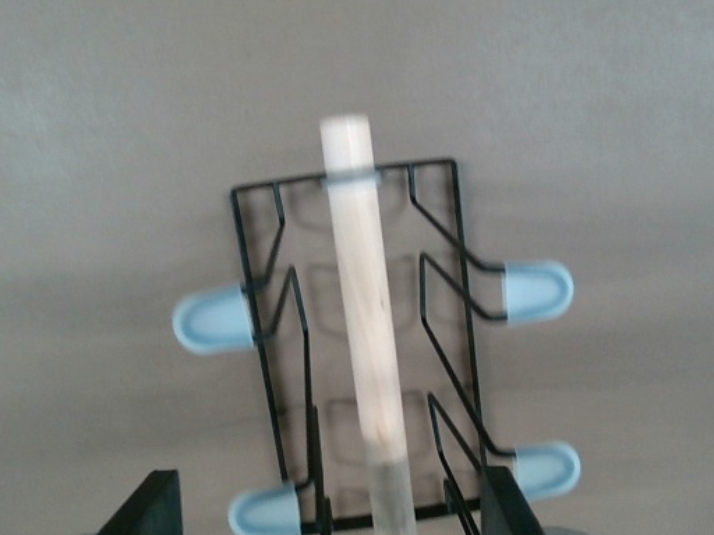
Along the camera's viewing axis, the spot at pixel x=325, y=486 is 35.2 centimetres out.
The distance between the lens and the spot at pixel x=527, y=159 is 31.8 centimetres.
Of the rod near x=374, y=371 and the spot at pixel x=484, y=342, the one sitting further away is the spot at pixel x=484, y=342.
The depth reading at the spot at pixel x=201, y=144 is 31.3 centimetres.
